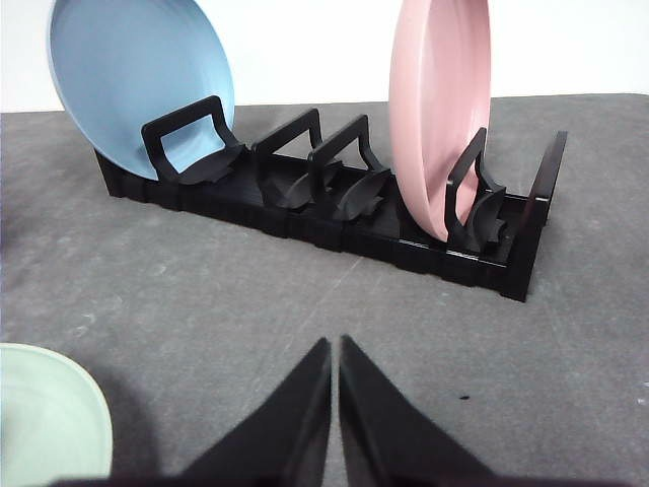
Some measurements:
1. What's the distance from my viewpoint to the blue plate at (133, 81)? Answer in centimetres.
44.1 centimetres.
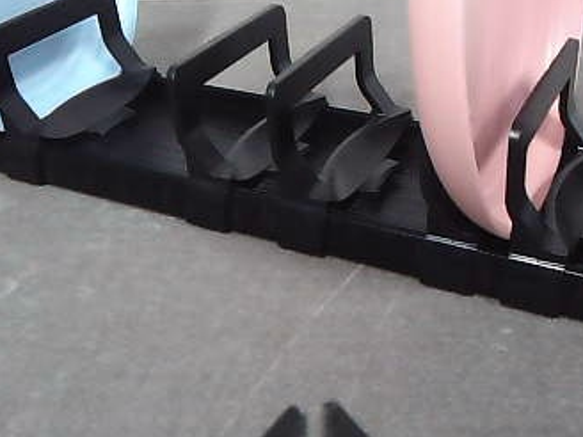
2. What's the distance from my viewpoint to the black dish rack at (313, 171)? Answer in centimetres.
37.3 centimetres.
